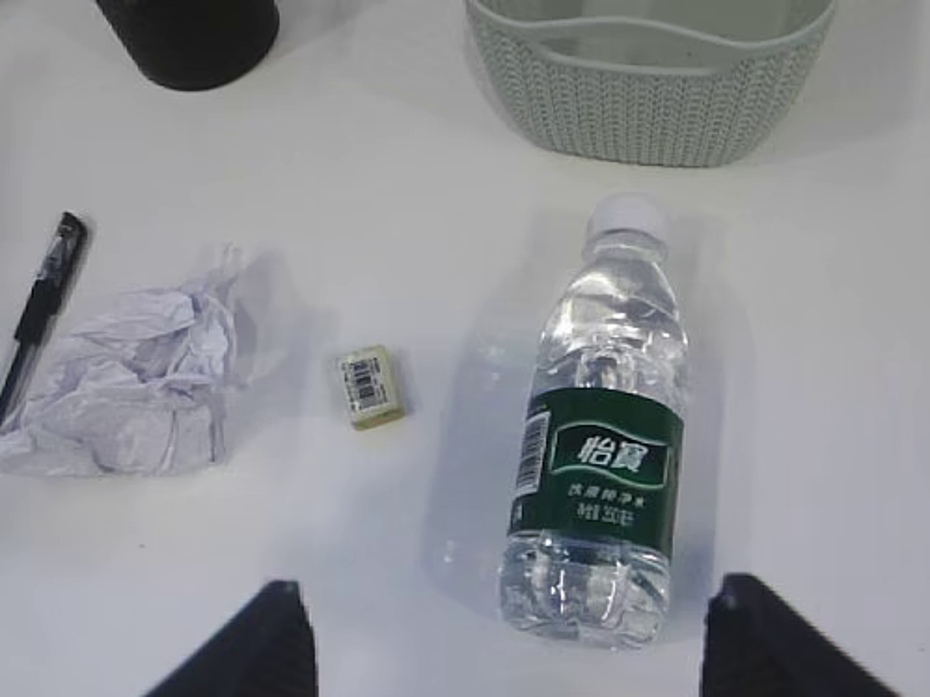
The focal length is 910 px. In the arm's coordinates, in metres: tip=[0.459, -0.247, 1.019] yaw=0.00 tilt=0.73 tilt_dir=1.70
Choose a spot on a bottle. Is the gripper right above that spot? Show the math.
Bottle: pixel (584, 576)
Going straight down, the gripper lands at: (563, 661)
Gap right in the picture ≈ 0.009 m
Gap up in the picture ≈ 0.025 m
Picture right, in the arm's axes = (cos(yaw), sin(yaw)) = (cos(0.00), sin(0.00)) = (1.000, 0.000)
Picture up, in the arm's axes = (-sin(yaw), cos(yaw)) = (0.000, 1.000)
Move = gap right × picture right + gap up × picture up = 0.009 × (1.000, 0.000) + 0.025 × (0.000, 1.000) = (0.009, 0.025) m
New position = tip + move = (0.459, -0.247) + (0.009, 0.025) = (0.468, -0.222) m
Length of the move = √(0.009² + 0.025²) = 0.027 m
Lined up (within 0.02 m)? 0.027 ≥ 0.02, so no
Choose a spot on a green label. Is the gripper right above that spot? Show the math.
Green label: pixel (601, 457)
Going straight down, the gripper lands at: (563, 661)
Gap right in the picture ≈ 0.017 m
Gap up in the picture ≈ 0.066 m
Picture right, in the arm's axes = (cos(yaw), sin(yaw)) = (cos(0.00), sin(0.00)) = (1.000, 0.000)
Picture up, in the arm's axes = (-sin(yaw), cos(yaw)) = (0.000, 1.000)
Move = gap right × picture right + gap up × picture up = 0.017 × (1.000, 0.000) + 0.066 × (0.000, 1.000) = (0.017, 0.066) m
New position = tip + move = (0.459, -0.247) + (0.017, 0.066) = (0.476, -0.181) m
Length of the move = √(0.017² + 0.066²) = 0.068 m
Lined up (within 0.02 m)? 0.068 ≥ 0.02, so no
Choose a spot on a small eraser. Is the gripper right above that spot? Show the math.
Small eraser: pixel (368, 371)
Going straight down, the gripper lands at: (563, 661)
Gap right in the picture ≈ -0.079 m
Gap up in the picture ≈ 0.120 m
Picture right, in the arm's axes = (cos(yaw), sin(yaw)) = (cos(0.00), sin(0.00)) = (1.000, 0.000)
Picture up, in the arm's axes = (-sin(yaw), cos(yaw)) = (0.000, 1.000)
Move = gap right × picture right + gap up × picture up = -0.079 × (1.000, 0.000) + 0.120 × (0.000, 1.000) = (-0.079, 0.120) m
New position = tip + move = (0.459, -0.247) + (-0.079, 0.120) = (0.380, -0.127) m
Length of the move = √((-0.079)² + 0.120²) = 0.144 m
Lined up (within 0.02 m)? 0.144 ≥ 0.02, so no
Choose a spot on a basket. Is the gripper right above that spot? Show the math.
Basket: pixel (638, 82)
Going straight down, the gripper lands at: (563, 661)
Gap right in the picture ≈ 0.038 m
Gap up in the picture ≈ 0.217 m
Picture right, in the arm's axes = (cos(yaw), sin(yaw)) = (cos(0.00), sin(0.00)) = (1.000, 0.000)
Picture up, in the arm's axes = (-sin(yaw), cos(yaw)) = (0.000, 1.000)
Move = gap right × picture right + gap up × picture up = 0.038 × (1.000, 0.000) + 0.217 × (0.000, 1.000) = (0.038, 0.217) m
New position = tip + move = (0.459, -0.247) + (0.038, 0.217) = (0.497, -0.030) m
Length of the move = √(0.038² + 0.217²) = 0.220 m
Lined up (within 0.02 m)? 0.220 ≥ 0.02, so no
